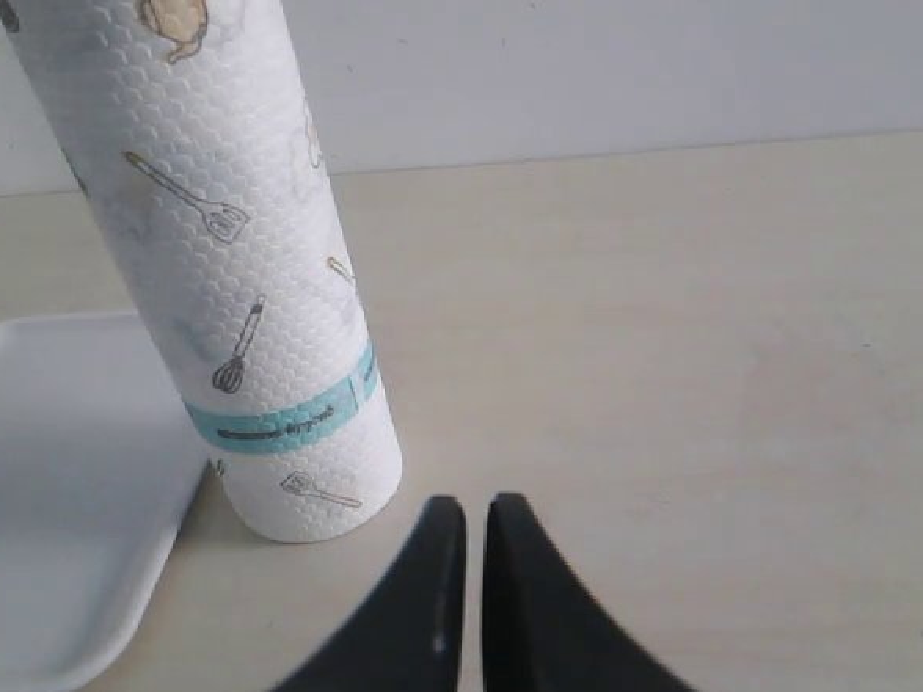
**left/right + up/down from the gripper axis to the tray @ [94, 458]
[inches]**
left by 7.7in, down by 4.9in

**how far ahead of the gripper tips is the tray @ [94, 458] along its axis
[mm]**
257mm

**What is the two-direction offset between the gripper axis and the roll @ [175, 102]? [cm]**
left by 8.7cm, up by 5.9cm

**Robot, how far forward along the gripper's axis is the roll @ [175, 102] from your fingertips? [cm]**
13.6cm

